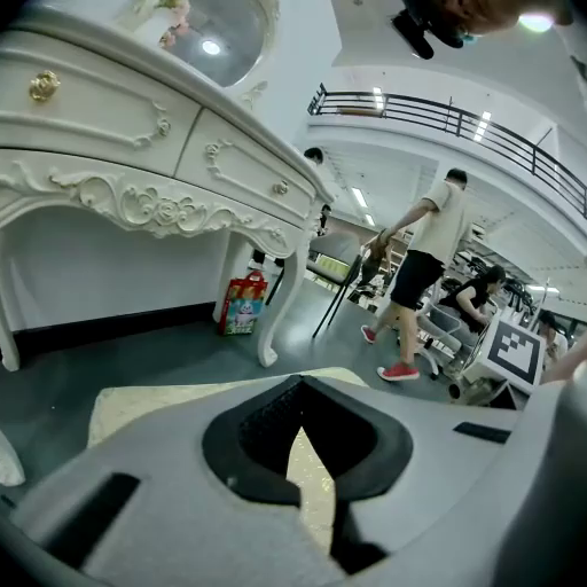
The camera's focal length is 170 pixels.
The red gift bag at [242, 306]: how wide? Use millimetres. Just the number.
188
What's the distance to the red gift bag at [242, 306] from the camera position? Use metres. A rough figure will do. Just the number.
0.81
